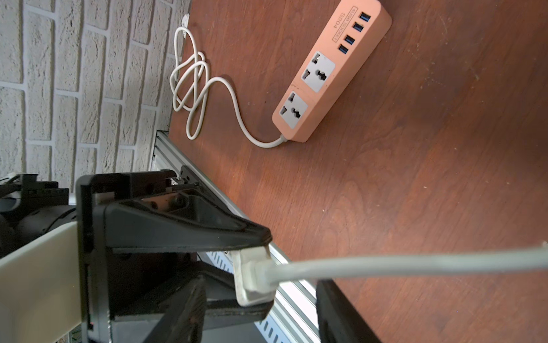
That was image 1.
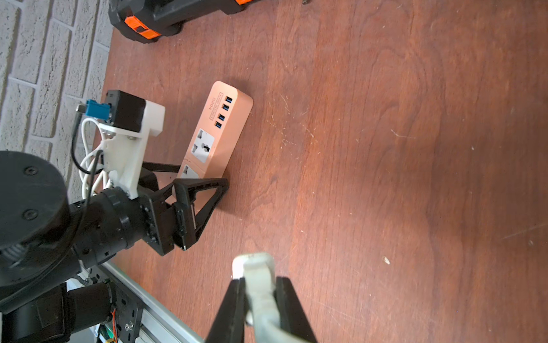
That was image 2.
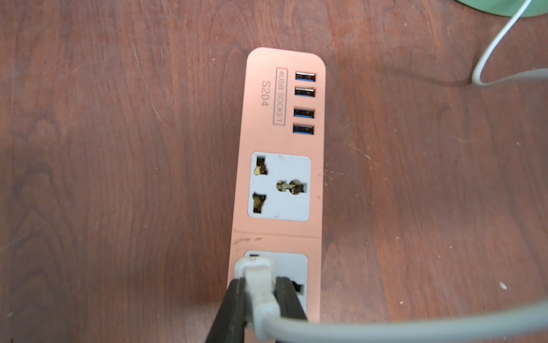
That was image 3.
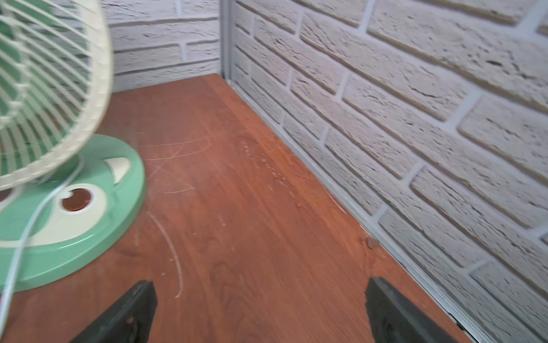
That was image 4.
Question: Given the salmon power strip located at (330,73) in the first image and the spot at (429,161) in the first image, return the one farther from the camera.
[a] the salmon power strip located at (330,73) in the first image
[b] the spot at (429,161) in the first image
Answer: a

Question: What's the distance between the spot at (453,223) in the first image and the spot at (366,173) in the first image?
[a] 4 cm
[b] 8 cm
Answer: b

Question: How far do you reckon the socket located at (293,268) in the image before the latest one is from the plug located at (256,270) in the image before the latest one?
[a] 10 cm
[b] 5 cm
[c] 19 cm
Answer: b

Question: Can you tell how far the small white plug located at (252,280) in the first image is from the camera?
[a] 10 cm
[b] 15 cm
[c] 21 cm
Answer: a

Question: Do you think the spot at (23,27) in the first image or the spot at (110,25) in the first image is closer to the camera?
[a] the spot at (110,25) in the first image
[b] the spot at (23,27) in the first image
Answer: b

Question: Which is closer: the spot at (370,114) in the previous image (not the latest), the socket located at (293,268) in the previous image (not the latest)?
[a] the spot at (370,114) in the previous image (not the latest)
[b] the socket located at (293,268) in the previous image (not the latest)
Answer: b

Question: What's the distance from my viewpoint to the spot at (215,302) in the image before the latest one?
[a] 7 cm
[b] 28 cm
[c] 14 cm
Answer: c

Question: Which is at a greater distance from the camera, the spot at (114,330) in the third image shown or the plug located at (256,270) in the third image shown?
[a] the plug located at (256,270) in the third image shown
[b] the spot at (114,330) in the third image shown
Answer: b

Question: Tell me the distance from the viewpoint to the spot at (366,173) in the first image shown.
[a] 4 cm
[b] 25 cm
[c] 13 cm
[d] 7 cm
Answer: b

